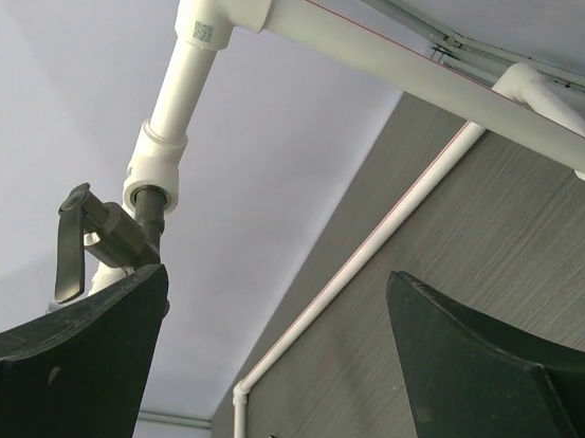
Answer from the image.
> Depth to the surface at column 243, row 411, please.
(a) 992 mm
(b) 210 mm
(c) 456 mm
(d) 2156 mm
a
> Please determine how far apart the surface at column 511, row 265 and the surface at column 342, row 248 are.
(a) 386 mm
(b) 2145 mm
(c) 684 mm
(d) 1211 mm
a
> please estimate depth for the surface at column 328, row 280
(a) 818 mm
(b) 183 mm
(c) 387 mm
a
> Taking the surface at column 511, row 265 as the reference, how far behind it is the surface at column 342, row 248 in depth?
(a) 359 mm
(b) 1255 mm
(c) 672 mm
a
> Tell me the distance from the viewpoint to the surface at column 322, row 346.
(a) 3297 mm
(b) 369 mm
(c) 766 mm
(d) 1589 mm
c
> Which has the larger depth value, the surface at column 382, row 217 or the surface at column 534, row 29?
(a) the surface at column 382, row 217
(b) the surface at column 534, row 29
a
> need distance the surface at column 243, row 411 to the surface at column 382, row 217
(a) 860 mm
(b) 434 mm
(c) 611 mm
c
